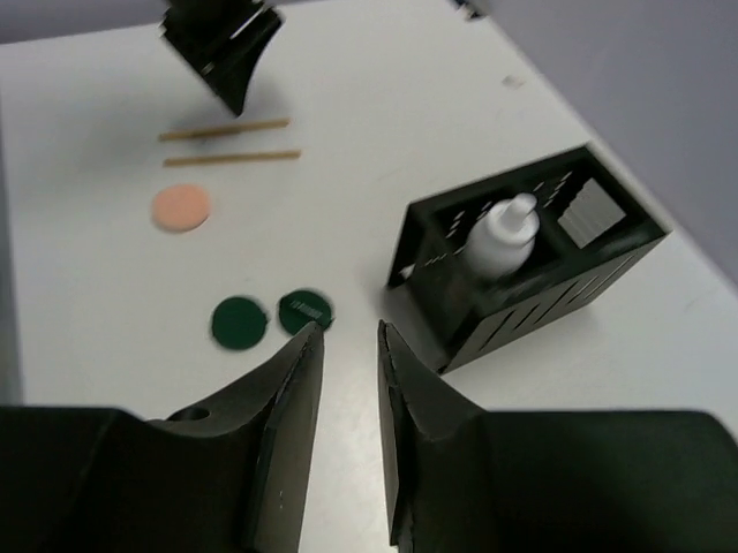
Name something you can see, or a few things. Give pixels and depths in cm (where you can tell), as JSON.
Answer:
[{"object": "green disc", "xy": [306, 310], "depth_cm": 42.8}, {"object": "white bottle", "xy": [502, 235], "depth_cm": 30.7}, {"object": "black organizer box", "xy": [543, 312]}]

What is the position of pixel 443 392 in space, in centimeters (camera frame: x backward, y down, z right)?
(-9.0, 2.2, 1.5)

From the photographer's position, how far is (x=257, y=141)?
1.780ft

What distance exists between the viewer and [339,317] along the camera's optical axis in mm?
437

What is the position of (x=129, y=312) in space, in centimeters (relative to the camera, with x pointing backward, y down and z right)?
(-41.8, 2.8, -22.3)

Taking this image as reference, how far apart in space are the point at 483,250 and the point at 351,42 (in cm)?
49.2

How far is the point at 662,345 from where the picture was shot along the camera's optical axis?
1.505 ft

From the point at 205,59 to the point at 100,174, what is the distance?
18.5 cm

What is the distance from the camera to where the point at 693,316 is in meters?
0.479

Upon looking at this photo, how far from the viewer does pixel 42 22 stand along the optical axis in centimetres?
61.6

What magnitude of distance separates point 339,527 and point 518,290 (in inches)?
8.89

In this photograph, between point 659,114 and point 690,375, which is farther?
point 659,114

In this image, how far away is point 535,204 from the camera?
0.360 m

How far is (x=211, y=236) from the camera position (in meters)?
0.468

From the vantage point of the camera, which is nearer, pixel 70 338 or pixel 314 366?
pixel 314 366

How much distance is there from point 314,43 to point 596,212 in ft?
1.553

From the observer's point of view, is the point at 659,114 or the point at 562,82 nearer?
the point at 659,114

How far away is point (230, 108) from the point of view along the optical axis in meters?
0.487
